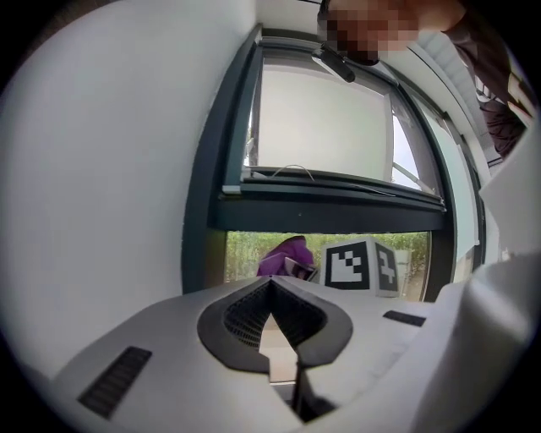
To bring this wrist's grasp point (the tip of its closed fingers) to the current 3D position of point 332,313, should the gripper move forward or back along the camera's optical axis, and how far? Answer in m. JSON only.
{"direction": "back", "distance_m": 0.058}

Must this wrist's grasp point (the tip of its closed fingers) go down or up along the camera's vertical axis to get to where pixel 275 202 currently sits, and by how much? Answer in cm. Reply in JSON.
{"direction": "up", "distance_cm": 7.6}

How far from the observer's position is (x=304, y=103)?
490mm

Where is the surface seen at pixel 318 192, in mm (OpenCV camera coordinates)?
(88, -41, 220)

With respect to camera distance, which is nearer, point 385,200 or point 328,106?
point 385,200

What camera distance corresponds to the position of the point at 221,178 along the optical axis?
0.222 metres

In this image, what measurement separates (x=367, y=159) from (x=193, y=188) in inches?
30.29

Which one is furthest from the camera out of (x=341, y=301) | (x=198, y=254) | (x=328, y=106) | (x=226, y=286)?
(x=328, y=106)

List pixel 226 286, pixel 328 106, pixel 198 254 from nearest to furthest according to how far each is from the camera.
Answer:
pixel 226 286 < pixel 198 254 < pixel 328 106

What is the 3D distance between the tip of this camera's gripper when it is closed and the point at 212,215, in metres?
0.153

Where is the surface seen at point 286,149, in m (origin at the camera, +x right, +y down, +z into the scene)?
(0.079, -0.299, 0.539)

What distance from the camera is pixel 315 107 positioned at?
0.494 metres

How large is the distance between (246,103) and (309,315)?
38.9 cm

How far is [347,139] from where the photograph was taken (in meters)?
0.526

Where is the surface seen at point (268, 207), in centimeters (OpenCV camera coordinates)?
(-0.2, -1.4, 22.9)

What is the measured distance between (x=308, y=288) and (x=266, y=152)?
571 mm

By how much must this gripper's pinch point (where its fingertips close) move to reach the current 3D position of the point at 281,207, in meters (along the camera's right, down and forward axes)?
(0.013, -0.067, 0.120)

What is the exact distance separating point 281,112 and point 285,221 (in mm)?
566

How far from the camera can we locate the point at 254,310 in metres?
0.081

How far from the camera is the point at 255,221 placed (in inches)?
8.91

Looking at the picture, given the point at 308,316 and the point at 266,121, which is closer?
the point at 308,316

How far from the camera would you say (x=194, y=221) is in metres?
0.188

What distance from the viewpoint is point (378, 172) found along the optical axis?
21.88 inches

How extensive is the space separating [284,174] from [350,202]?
148 millimetres

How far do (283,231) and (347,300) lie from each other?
171 millimetres

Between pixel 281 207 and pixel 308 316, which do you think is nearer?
pixel 308 316

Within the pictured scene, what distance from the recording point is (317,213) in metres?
0.234
